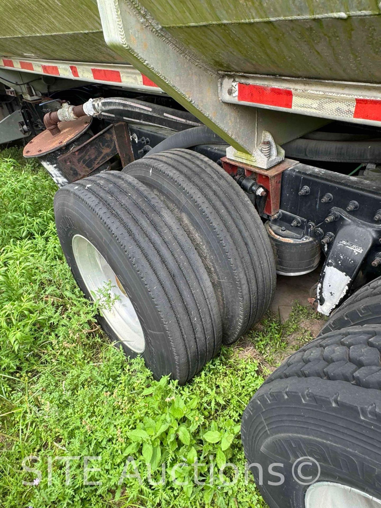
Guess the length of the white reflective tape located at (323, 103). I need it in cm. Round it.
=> Estimated 16 centimetres.
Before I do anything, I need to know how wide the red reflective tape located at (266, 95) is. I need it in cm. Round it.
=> I'd put it at 5 centimetres.
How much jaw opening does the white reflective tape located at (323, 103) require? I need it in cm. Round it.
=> The white reflective tape located at (323, 103): about 5 centimetres.
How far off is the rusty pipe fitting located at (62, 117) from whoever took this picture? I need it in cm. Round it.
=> Its depth is about 253 centimetres.
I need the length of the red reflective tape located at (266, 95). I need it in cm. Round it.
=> It comes to about 15 centimetres.
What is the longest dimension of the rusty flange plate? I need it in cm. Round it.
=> Best guess, 42 centimetres.
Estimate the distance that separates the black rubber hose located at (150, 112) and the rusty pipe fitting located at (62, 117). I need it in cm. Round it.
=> Roughly 79 centimetres.
